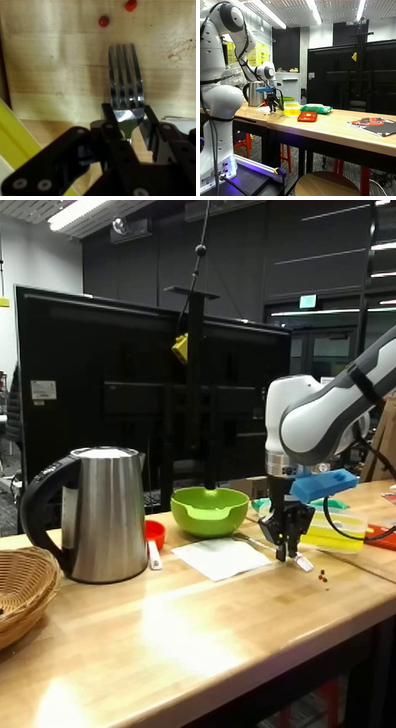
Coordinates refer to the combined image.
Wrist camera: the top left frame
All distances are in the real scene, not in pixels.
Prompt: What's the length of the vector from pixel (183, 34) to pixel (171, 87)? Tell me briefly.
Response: The straight-line distance between pixel (183, 34) and pixel (171, 87) is 42 millimetres.

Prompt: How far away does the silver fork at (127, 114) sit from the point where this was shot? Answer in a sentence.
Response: The range from the camera to the silver fork at (127, 114) is 162 millimetres.

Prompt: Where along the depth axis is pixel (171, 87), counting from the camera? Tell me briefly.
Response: The depth of pixel (171, 87) is 170 millimetres.

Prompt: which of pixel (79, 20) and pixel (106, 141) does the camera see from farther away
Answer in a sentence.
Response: Seen from the camera, of pixel (79, 20) and pixel (106, 141) the further one is pixel (79, 20).

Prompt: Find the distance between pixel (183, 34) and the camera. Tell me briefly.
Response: Pixel (183, 34) has a depth from the camera of 154 millimetres.

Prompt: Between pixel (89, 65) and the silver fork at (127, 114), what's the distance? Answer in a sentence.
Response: A string stretched from pixel (89, 65) to the silver fork at (127, 114) would measure 52 millimetres.

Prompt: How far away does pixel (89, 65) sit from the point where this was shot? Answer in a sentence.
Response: Seen from the camera, pixel (89, 65) lies at a depth of 168 millimetres.

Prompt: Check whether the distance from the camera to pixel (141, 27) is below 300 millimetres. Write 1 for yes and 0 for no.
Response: 1

